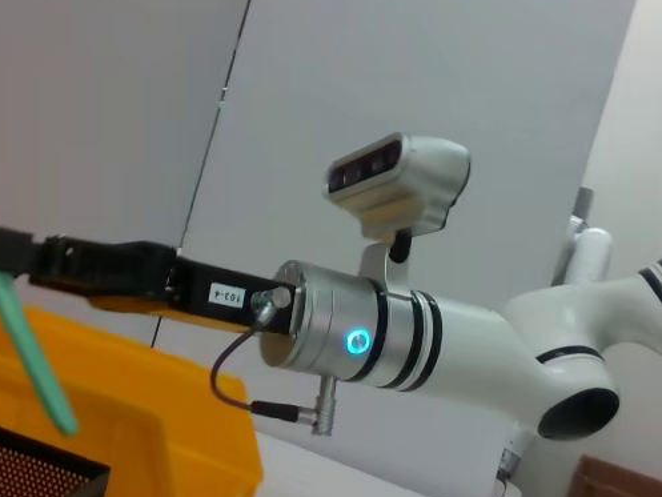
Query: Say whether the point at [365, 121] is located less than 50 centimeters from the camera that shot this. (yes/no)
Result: no
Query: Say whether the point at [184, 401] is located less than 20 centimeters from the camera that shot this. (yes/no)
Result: no
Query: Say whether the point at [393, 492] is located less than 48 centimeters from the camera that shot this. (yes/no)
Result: no
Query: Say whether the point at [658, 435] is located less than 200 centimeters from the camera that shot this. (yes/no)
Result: no
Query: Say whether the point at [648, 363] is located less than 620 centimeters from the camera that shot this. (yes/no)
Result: yes
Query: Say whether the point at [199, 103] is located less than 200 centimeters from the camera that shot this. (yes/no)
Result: yes
